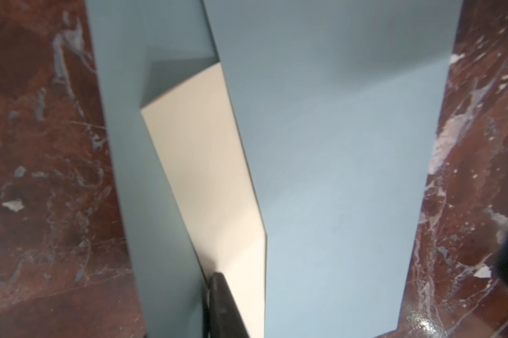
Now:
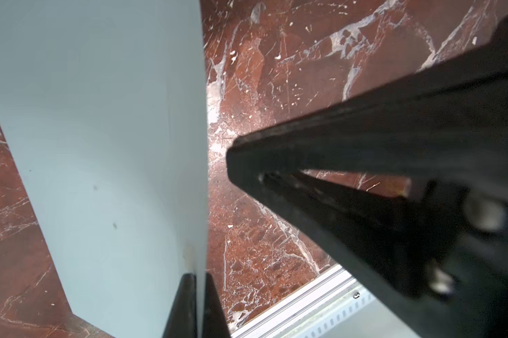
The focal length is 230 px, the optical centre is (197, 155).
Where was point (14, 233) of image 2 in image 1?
[107, 279]
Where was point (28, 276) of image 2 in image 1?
out of view
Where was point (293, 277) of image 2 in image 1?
out of view
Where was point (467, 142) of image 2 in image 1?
moved
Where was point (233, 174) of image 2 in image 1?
moved
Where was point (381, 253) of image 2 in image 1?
moved
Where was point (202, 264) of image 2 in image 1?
moved
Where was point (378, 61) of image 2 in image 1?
out of view
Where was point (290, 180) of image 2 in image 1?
moved
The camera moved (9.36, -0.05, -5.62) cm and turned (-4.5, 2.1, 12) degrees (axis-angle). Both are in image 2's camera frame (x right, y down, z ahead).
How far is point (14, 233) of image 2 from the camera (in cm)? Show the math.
Same point in image 1: (107, 279)
Lens distortion: small, but non-square pixels can throw off triangulation
Depth by eye ≈ 15.8 cm
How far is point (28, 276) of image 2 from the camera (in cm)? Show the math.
Same point in image 1: out of view, so can't triangulate
Depth by eye ≈ 17.3 cm
